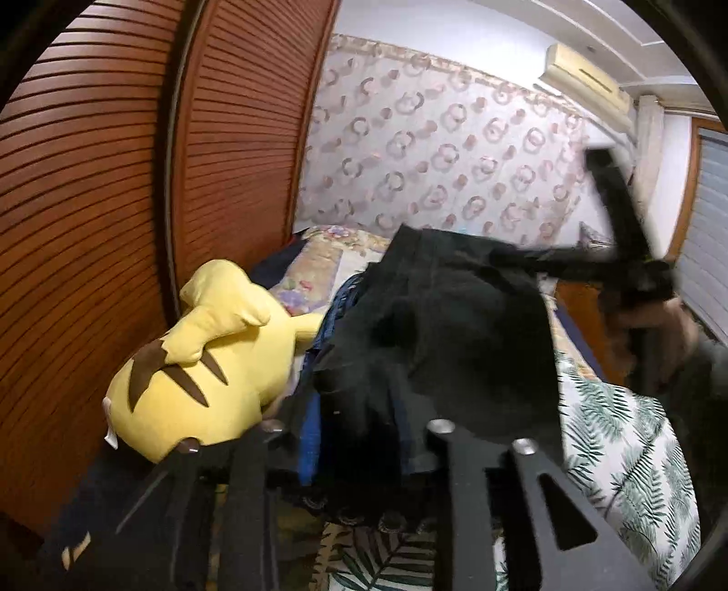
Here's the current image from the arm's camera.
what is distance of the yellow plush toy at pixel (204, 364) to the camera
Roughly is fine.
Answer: roughly 0.37 meters
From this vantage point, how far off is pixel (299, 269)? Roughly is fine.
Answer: roughly 0.90 meters
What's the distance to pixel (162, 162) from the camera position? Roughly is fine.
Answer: roughly 0.41 meters
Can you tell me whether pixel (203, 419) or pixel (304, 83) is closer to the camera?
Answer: pixel (203, 419)
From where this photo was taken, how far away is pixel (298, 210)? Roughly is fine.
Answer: roughly 2.07 meters
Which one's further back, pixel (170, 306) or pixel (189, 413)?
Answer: pixel (170, 306)
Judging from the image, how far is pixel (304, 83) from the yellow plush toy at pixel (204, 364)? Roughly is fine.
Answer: roughly 1.03 meters
